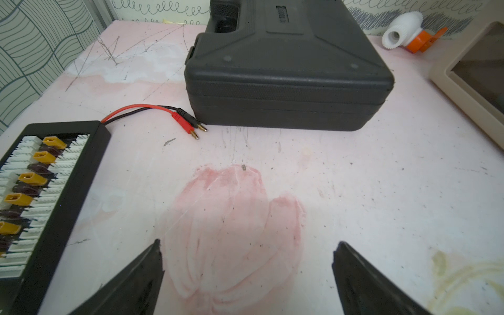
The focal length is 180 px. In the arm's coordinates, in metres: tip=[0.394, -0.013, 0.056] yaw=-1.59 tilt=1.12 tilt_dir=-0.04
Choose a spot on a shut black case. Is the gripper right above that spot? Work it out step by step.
Shut black case: at (286, 81)
Going straight down, the gripper lands at: (247, 264)
Offset right in the picture: about 0.032 m
Offset up in the picture: about 0.117 m
Picture right, in the arm's axes = (cos(yaw), sin(yaw)) = (cos(-1.59), sin(-1.59)) = (-0.019, -1.000)
Picture up, in the arm's axes = (-sin(yaw), cos(yaw)) = (1.000, -0.019)
Move = offset right * picture right + offset up * picture up = 0.032 * (-0.019, -1.000) + 0.117 * (1.000, -0.019) = (0.116, -0.034) m
Target = tip + move = (0.394, -0.013) + (0.116, -0.034) = (0.510, -0.047) m
Distance to move = sqrt(0.116^2 + (-0.034)^2) = 0.121 m
Lined up (within 0.02 m)? 0.121 >= 0.02, so no
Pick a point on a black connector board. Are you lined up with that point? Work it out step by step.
Black connector board: at (41, 191)
Going straight down, the gripper lands at: (247, 264)
Offset right in the picture: about -0.157 m
Offset up in the picture: about 0.042 m
Picture right, in the arm's axes = (cos(yaw), sin(yaw)) = (cos(-1.59), sin(-1.59)) = (-0.019, -1.000)
Picture up, in the arm's axes = (-sin(yaw), cos(yaw)) = (1.000, -0.019)
Move = offset right * picture right + offset up * picture up = -0.157 * (-0.019, -1.000) + 0.042 * (1.000, -0.019) = (0.045, 0.156) m
Target = tip + move = (0.394, -0.013) + (0.045, 0.156) = (0.439, 0.143) m
Distance to move = sqrt(0.045^2 + 0.156^2) = 0.162 m
Lined up (within 0.02 m)? 0.162 >= 0.02, so no
